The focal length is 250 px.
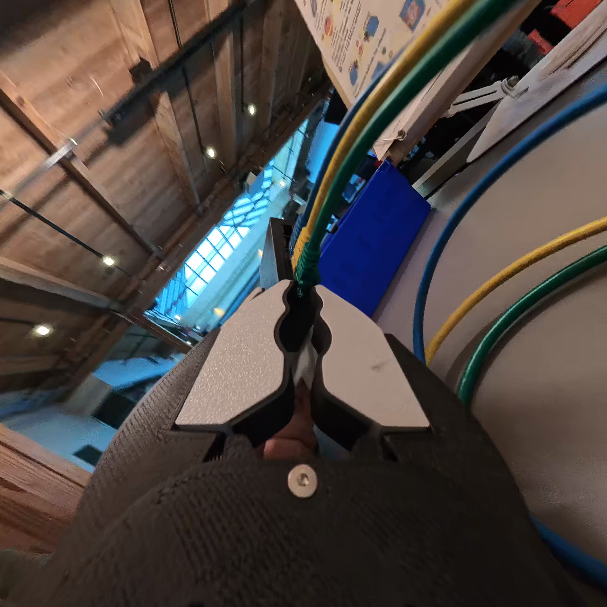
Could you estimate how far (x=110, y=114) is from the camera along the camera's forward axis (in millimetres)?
2319

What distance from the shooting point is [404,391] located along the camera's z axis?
72mm

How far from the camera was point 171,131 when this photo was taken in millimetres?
3392

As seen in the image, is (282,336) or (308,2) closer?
(282,336)

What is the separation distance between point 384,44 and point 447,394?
406 millimetres

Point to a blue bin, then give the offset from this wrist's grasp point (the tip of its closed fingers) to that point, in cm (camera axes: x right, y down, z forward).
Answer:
[371,249], offset (9.3, -6.6, 20.5)

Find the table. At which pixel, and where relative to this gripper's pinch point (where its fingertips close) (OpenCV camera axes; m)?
(542,328), offset (0.119, 0.020, -0.018)

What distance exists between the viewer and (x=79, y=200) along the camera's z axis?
10.141 feet

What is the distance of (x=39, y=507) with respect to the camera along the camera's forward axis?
57.7 cm

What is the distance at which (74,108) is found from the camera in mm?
2454

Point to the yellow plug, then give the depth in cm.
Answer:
[299, 244], 12.6 cm

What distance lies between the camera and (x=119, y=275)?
4643mm

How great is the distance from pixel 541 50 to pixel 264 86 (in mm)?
4507

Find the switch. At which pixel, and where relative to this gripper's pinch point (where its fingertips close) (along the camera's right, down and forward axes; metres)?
[274, 256], offset (-0.019, -0.023, 0.022)

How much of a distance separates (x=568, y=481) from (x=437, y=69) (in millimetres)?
134

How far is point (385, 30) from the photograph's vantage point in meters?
0.293

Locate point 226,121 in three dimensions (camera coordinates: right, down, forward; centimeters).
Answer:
(-135.0, -319.0, 446.5)

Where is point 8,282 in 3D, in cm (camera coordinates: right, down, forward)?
(-338.1, -24.4, 291.8)

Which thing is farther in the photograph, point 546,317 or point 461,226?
point 461,226

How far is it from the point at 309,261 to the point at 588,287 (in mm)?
132

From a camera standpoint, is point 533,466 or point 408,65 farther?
point 533,466
